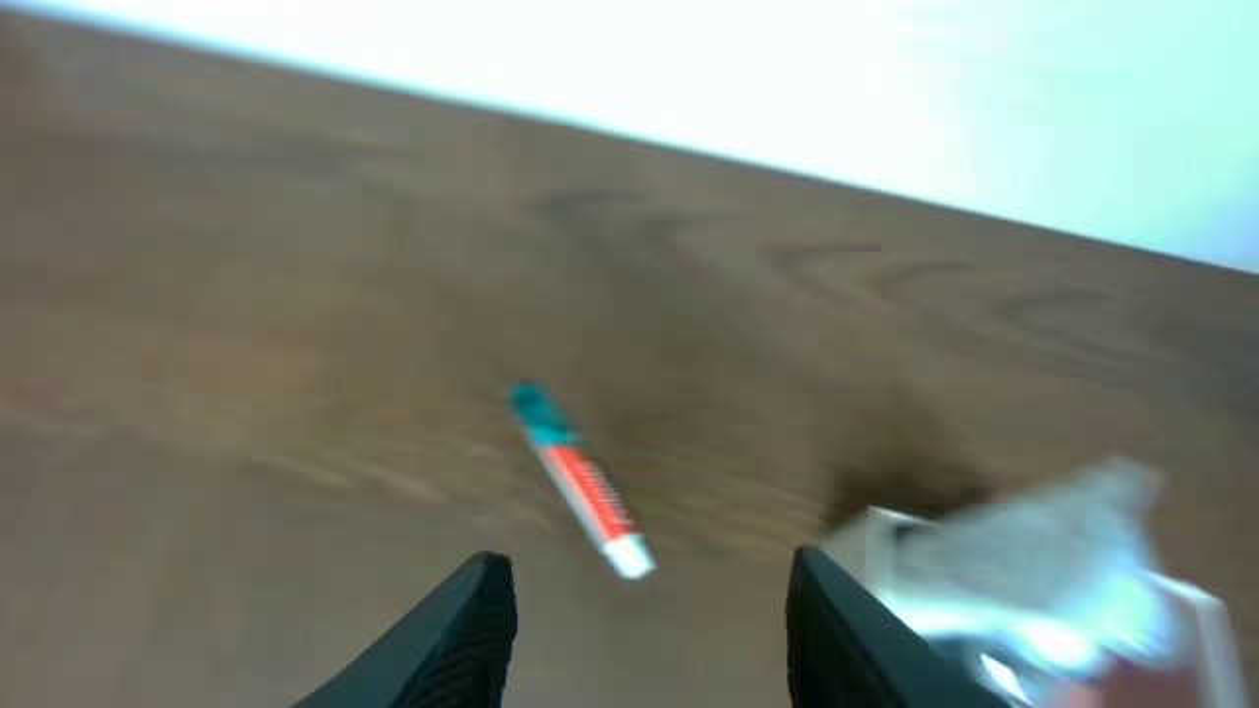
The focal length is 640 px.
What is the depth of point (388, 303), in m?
0.471
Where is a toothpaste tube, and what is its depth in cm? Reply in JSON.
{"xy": [583, 484], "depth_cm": 41.8}
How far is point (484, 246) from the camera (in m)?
0.505
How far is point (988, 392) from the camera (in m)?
0.500
